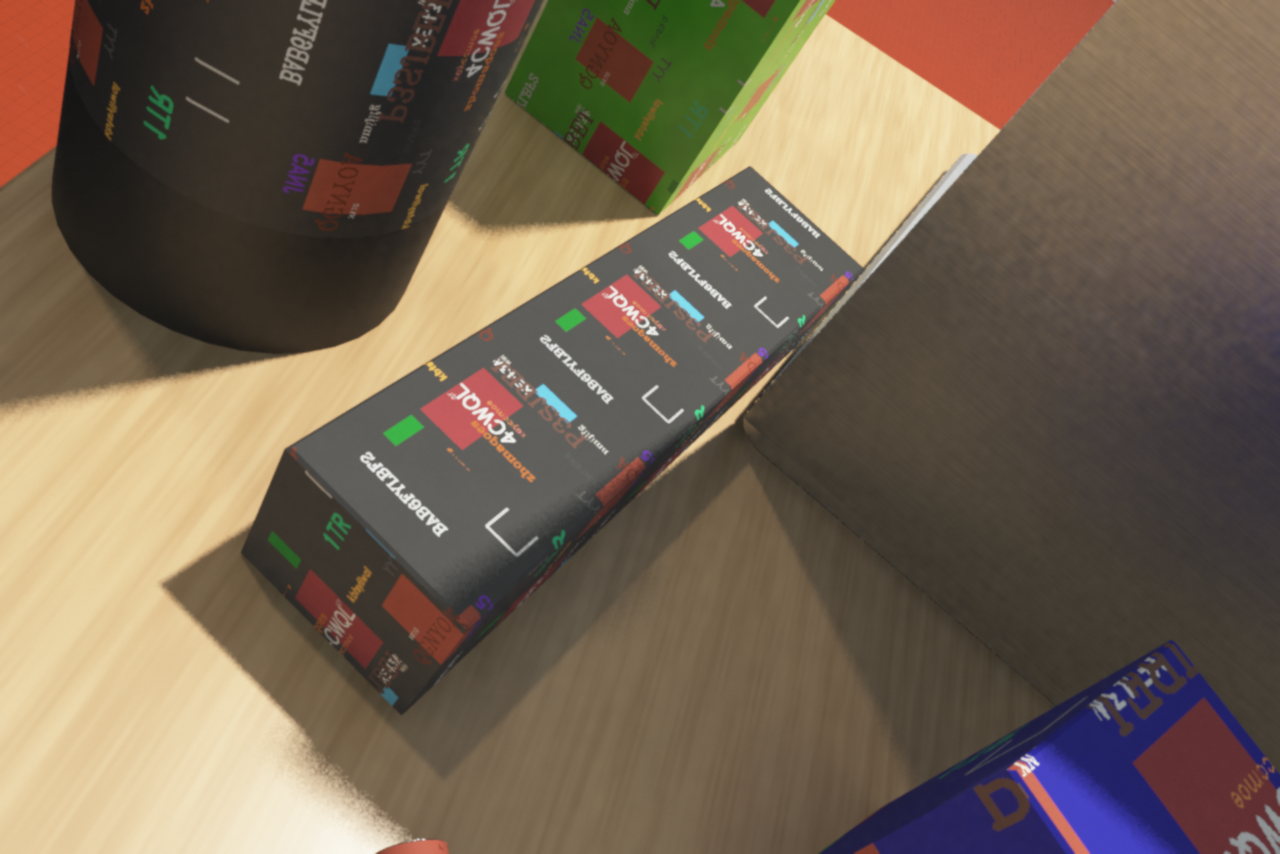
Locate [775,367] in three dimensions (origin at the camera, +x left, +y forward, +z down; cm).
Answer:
(-4.3, 35.3, -1.9)

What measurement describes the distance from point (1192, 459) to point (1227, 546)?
2.5 centimetres

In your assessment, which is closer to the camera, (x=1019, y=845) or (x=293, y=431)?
(x=1019, y=845)

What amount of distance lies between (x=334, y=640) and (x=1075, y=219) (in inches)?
6.58

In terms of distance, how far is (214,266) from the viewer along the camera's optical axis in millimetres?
240

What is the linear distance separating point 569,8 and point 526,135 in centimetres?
4.2

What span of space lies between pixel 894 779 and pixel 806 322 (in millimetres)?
122

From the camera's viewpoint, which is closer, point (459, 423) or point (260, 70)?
point (260, 70)

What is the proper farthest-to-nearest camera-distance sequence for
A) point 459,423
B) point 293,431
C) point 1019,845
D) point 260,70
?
point 293,431, point 459,423, point 260,70, point 1019,845

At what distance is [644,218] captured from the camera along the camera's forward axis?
1.207 ft

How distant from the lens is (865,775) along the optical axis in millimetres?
273

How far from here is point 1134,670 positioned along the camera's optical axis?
7.72 inches

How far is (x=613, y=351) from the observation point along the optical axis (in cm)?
26.1

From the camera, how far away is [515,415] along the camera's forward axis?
23.5 cm

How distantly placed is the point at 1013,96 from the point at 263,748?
264.6 centimetres

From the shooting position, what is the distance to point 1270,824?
0.615 ft

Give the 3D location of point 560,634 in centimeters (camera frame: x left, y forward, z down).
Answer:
(1.8, 25.6, 4.8)

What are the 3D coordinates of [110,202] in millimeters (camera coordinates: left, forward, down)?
(112, 237, -48)

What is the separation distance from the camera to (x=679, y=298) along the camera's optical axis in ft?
0.934

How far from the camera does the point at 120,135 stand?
0.224 metres

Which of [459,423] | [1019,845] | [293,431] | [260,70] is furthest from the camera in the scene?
[293,431]

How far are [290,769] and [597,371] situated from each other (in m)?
0.105
